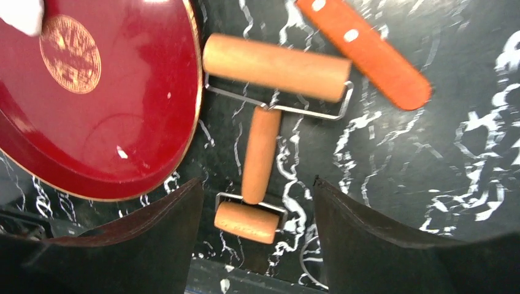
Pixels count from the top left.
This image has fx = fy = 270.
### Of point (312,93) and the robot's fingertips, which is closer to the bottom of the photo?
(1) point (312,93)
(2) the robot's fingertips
2

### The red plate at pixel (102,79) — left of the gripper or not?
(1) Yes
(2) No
1

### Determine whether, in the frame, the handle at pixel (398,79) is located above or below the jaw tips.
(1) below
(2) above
2

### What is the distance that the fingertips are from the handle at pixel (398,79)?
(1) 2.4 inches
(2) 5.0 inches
2

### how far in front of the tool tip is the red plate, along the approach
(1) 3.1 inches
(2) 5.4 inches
2

